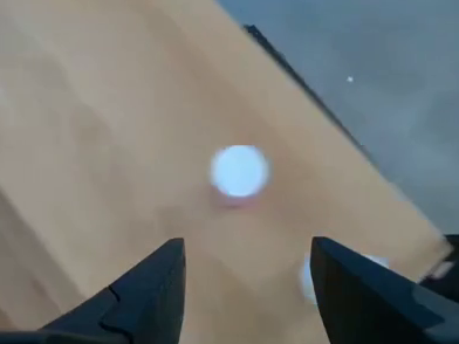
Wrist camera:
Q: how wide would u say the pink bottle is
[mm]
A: 28 mm
